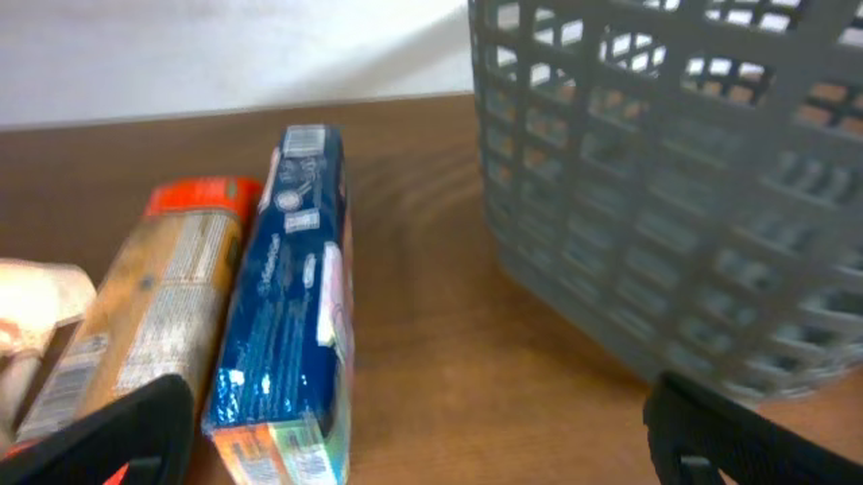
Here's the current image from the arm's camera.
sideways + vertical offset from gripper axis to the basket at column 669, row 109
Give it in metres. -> Right: 0.086 m; up: 0.046 m.
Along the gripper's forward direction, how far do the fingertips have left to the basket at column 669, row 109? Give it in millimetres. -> 92 mm.
